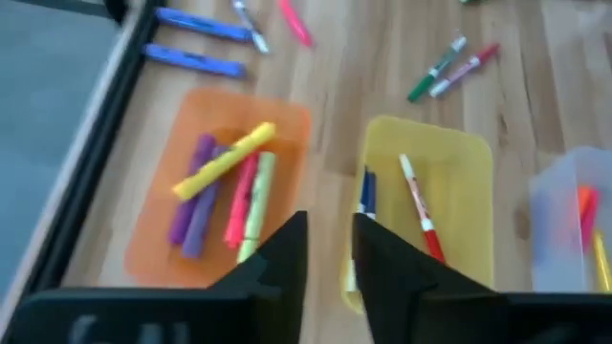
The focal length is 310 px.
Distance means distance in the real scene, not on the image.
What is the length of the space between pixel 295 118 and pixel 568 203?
0.295 metres

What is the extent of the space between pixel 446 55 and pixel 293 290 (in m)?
0.448

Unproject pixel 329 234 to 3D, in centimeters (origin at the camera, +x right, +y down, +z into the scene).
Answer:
(2.2, 6.3, 32.9)

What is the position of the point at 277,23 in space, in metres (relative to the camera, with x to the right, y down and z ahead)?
(-0.042, -0.209, 0.423)

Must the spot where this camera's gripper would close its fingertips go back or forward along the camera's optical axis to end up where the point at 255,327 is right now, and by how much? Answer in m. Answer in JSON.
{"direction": "back", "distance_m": 0.074}

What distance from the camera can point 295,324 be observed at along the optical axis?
0.071m

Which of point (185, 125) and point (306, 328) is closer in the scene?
point (306, 328)

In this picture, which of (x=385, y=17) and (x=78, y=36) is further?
(x=78, y=36)

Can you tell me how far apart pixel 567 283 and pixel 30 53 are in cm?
165.2

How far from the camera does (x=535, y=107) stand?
40.9cm

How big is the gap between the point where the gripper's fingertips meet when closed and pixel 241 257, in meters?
0.211

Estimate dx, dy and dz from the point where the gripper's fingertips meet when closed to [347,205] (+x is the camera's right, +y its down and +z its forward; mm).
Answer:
(33, 14, 232)

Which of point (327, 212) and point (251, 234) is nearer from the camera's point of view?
point (251, 234)

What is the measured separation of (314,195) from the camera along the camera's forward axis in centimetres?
34.3

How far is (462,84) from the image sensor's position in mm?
413

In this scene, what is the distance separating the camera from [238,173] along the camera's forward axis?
331 millimetres

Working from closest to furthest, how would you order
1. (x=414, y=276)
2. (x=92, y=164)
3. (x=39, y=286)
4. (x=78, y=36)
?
(x=414, y=276) → (x=39, y=286) → (x=92, y=164) → (x=78, y=36)

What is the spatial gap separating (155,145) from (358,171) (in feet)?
0.758

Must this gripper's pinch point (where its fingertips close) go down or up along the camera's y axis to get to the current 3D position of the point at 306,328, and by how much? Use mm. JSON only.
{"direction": "down", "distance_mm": 128}

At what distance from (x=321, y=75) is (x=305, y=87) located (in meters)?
0.029

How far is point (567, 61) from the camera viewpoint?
0.442 m

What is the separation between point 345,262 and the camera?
0.318 meters

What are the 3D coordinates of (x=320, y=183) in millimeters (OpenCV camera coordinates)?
(14, 10, 349)

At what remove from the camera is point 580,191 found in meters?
0.363

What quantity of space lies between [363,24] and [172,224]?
0.361 metres

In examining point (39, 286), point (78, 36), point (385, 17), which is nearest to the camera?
point (39, 286)

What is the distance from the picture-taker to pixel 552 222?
318mm
